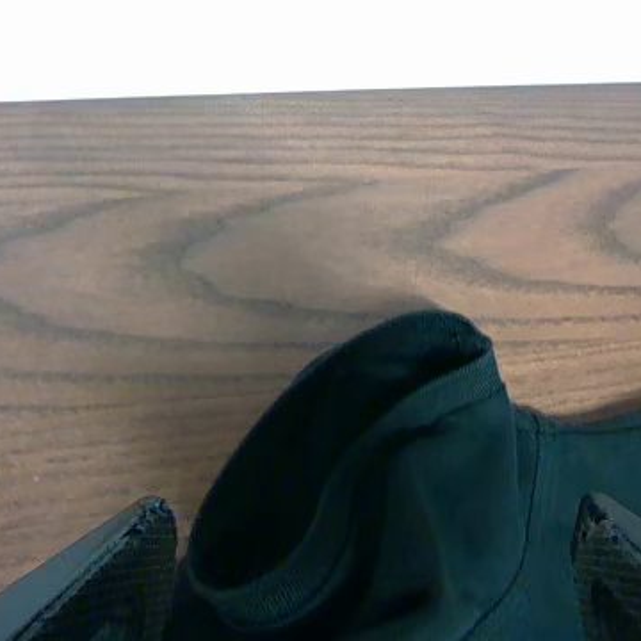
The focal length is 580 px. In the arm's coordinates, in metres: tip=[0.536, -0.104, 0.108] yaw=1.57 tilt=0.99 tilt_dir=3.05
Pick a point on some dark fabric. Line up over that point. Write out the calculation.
Dark fabric: at (385, 526)
Going straight down, the gripper lands at: (317, 582)
Gap right in the picture ≈ 0.021 m
Gap up in the picture ≈ 0.018 m
Picture right, in the arm's axes = (cos(yaw), sin(yaw)) = (cos(1.57), sin(1.57)) = (0.001, 1.000)
Picture up, in the arm's axes = (-sin(yaw), cos(yaw)) = (-1.000, 0.001)
Move = gap right · picture right + gap up · picture up = 0.021 · (0.001, 1.000) + 0.018 · (-1.000, 0.001) = (-0.018, 0.021) m
Goal = tip + move = (0.536, -0.104) + (-0.018, 0.021) = (0.518, -0.083) m
Distance to move = √((-0.018)² + 0.021²) = 0.028 m
Lined up already (within 0.02 m)? 0.028 ≥ 0.02, so no
